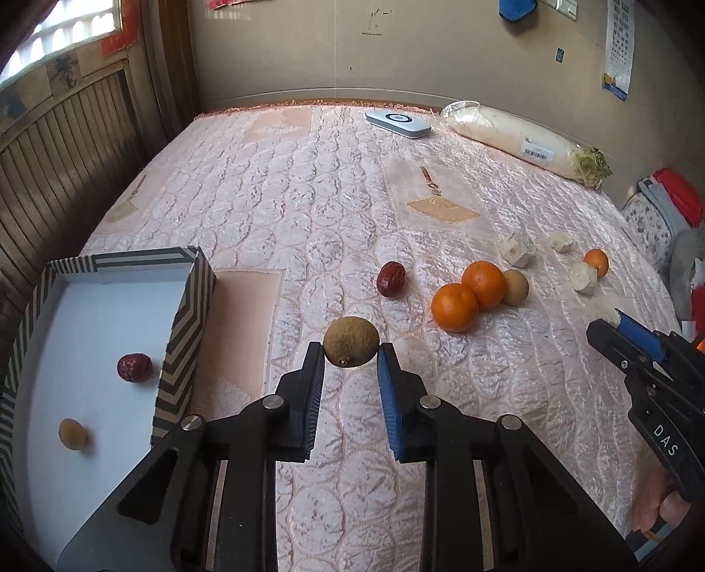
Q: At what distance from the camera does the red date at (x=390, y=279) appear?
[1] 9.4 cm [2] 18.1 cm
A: [2] 18.1 cm
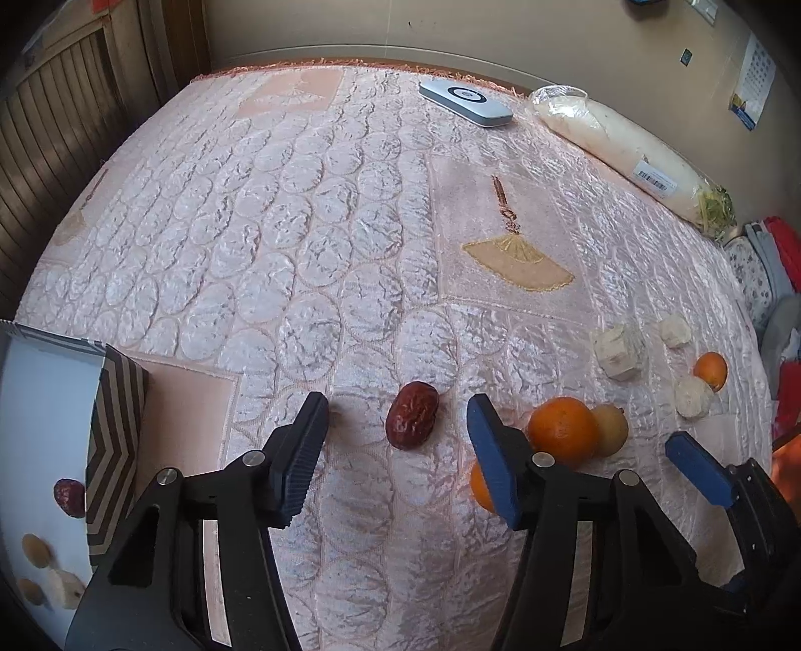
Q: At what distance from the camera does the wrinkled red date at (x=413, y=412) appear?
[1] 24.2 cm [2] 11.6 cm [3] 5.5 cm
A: [2] 11.6 cm
